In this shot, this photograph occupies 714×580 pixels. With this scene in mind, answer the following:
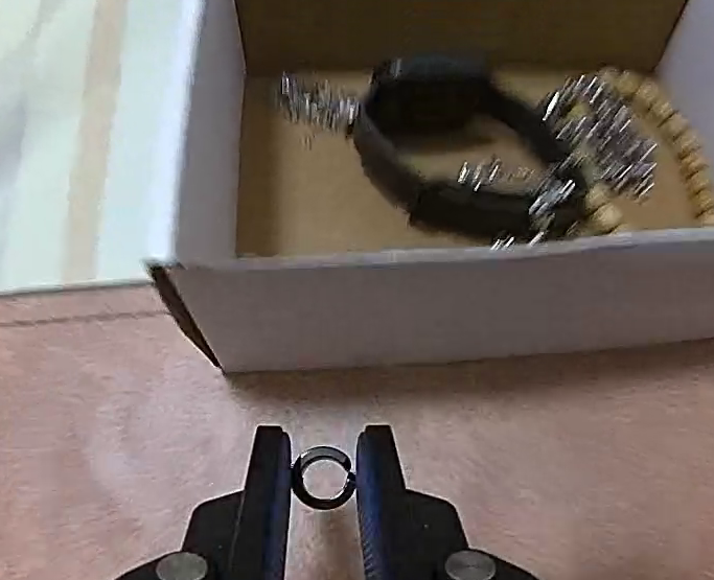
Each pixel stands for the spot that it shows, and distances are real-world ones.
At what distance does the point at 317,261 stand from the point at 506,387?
0.289 feet

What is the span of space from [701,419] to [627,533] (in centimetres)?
4.4

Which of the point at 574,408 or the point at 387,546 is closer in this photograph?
the point at 387,546

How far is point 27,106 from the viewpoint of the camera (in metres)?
0.22

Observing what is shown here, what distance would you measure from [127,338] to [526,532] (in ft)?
0.43

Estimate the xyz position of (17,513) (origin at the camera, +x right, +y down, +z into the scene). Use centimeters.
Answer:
(-9.9, 6.7, 16.2)

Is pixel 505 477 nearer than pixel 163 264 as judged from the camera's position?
No

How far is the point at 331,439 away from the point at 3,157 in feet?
0.52

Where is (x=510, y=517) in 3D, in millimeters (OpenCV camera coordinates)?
(43, 63, 166)

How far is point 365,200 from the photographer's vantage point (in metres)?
0.21

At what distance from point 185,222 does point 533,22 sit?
152 millimetres

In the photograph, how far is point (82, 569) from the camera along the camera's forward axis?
0.16 m

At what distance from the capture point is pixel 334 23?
0.21 meters

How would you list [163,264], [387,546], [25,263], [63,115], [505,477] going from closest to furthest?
1. [387,546]
2. [163,264]
3. [505,477]
4. [25,263]
5. [63,115]

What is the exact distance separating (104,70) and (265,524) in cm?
20.6

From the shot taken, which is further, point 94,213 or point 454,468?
point 94,213

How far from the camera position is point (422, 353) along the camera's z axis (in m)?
0.17

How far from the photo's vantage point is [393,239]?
201 mm

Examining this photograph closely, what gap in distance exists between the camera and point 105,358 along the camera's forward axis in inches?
7.24

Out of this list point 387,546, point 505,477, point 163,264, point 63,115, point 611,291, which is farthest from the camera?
point 63,115

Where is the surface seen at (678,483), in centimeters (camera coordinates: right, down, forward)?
(9.7, 5.8, 16.9)

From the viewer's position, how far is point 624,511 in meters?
0.17

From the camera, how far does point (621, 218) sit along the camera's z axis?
0.20 m
